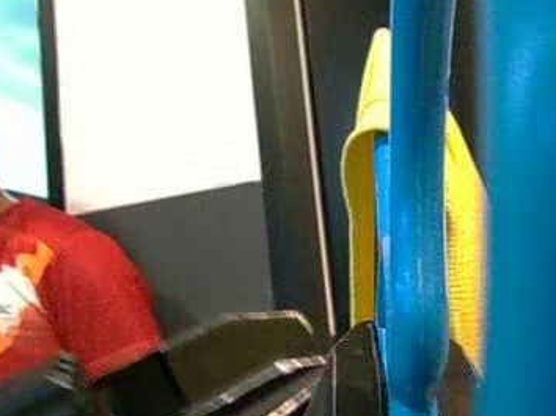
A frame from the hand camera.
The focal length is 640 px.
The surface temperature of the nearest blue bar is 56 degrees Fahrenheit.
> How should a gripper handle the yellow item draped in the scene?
Pinch a fold of it gently and lift slowly so it doesn't snag on the bar next to it.
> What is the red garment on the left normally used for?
It is normally worn to cover the upper body.
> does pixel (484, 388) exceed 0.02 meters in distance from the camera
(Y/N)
Y.
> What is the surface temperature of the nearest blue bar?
It is 56 degrees Fahrenheit.
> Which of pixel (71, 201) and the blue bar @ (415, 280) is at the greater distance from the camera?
Pixel (71, 201).
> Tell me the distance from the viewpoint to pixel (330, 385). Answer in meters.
0.080 meters.
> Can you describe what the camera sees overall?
Thick blue upright bars stand on the right, with a yellow cloth-like item hanging behind one of them. On the left, part of a person in red clothing is visible in front of bright panels and a dark surface. Black gripper parts with worn edges reach in along the bottom.
